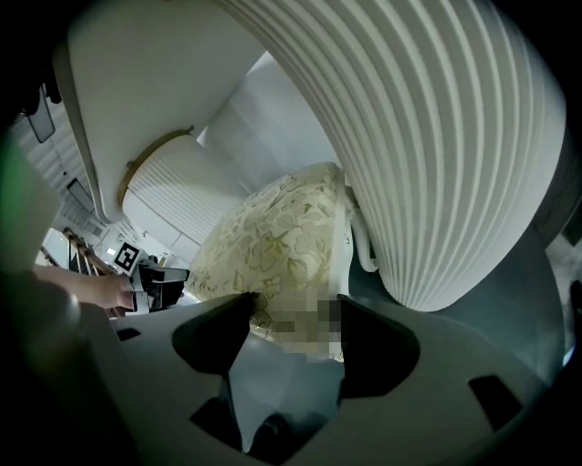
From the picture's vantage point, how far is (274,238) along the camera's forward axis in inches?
5.15

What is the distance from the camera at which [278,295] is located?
0.090 m

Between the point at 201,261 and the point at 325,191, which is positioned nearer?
the point at 325,191

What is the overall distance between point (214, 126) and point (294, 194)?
2.098 ft

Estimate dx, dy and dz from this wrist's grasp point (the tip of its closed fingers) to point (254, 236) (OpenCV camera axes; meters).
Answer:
(-0.029, -0.047, 0.025)

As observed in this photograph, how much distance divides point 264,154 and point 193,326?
2.134 ft

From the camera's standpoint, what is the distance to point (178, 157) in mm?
311

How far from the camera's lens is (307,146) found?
1.605ft

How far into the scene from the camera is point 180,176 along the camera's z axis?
319mm

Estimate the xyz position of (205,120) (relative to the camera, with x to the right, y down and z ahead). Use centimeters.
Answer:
(-34.3, -44.2, 41.3)

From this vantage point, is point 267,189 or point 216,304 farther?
point 267,189

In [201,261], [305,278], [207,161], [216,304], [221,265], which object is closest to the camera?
[216,304]

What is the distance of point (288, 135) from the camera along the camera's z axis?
0.470m

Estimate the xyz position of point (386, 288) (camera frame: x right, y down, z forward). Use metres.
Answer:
(0.269, 0.163, 0.323)

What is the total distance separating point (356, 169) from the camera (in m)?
0.132

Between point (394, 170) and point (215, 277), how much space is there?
197 millimetres

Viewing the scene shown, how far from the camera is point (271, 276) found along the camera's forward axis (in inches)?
3.86

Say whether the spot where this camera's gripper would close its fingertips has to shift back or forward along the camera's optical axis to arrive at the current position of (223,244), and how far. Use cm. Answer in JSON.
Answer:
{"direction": "forward", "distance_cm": 5.0}

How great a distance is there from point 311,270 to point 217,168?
19.05 inches

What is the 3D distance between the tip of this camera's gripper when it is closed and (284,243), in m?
0.045

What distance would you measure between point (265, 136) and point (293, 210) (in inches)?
20.47

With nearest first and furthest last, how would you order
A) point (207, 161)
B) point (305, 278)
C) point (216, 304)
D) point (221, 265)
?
point (216, 304) → point (305, 278) → point (221, 265) → point (207, 161)

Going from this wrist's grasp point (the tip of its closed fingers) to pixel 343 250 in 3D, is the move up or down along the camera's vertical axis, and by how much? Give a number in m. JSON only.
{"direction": "up", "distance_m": 0.032}

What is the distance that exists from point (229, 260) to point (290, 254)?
6.8 centimetres

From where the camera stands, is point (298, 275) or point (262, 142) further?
point (262, 142)

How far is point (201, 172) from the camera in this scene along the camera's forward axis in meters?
0.367

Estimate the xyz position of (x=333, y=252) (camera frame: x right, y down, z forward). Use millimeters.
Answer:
(38, 20, 120)
